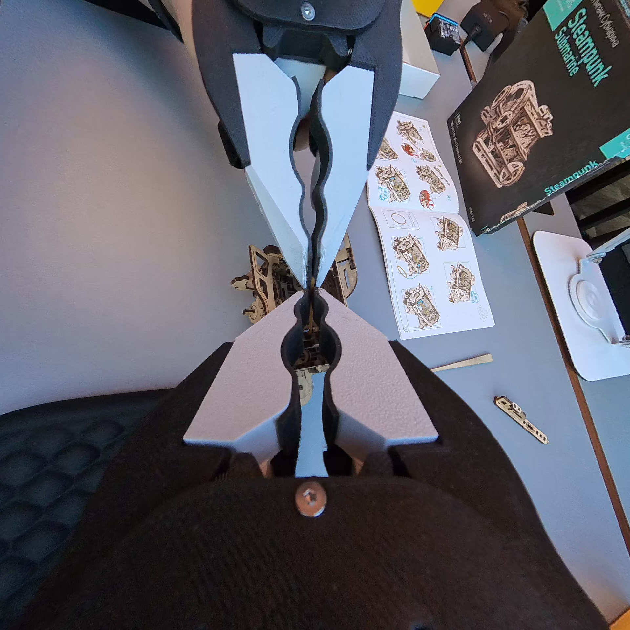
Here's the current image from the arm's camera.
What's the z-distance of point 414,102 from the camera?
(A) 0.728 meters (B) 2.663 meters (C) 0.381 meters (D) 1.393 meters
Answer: C
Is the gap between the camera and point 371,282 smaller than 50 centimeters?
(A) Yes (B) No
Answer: A
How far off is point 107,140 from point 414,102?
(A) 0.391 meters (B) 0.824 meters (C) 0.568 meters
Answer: A
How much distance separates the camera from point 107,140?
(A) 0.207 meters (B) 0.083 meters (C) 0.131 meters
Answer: A
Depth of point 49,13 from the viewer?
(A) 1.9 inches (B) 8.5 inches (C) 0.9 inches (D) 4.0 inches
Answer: B
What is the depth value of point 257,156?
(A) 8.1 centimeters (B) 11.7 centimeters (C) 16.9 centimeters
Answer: B
